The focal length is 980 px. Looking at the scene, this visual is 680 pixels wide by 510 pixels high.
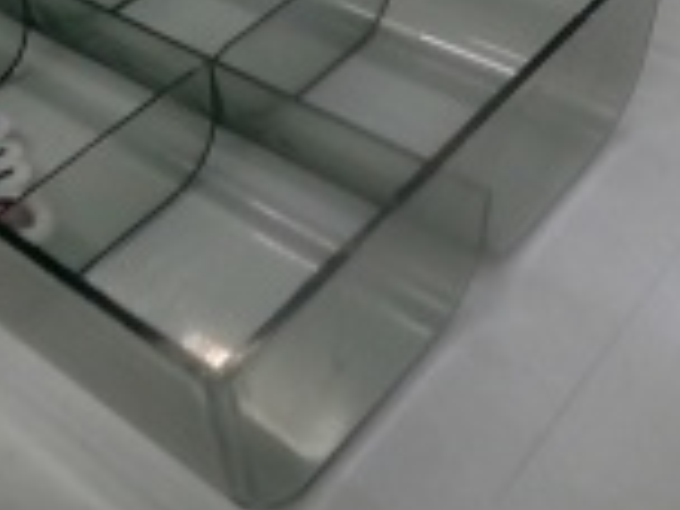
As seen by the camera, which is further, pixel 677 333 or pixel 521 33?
pixel 521 33

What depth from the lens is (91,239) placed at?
179mm

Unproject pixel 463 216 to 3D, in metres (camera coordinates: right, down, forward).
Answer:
(0.019, -0.006, 0.148)

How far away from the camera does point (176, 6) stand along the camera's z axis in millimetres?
236

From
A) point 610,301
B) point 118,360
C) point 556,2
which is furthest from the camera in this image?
point 556,2

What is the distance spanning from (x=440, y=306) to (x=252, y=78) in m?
0.055

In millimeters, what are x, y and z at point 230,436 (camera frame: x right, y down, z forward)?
(-13, 22, 120)

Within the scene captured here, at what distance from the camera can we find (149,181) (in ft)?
0.603

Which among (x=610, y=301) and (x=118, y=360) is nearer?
(x=118, y=360)

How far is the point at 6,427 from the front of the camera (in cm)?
16.0

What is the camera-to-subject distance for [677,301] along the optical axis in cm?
17.2

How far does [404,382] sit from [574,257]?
4.2 cm

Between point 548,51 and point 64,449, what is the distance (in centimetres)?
9.9

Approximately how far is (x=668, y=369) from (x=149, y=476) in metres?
0.086

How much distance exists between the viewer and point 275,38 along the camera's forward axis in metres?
0.194

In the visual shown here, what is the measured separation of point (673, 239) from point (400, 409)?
0.205 ft

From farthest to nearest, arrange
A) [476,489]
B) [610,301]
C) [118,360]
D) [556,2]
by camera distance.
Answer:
[556,2] → [610,301] → [476,489] → [118,360]

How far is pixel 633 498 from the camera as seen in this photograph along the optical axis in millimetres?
148

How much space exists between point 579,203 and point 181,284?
77 millimetres

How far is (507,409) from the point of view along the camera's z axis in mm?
159

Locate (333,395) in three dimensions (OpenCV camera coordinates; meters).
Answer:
(-0.001, 0.020, 0.140)

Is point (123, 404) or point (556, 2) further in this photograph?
point (556, 2)

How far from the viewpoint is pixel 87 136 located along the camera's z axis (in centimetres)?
20.5
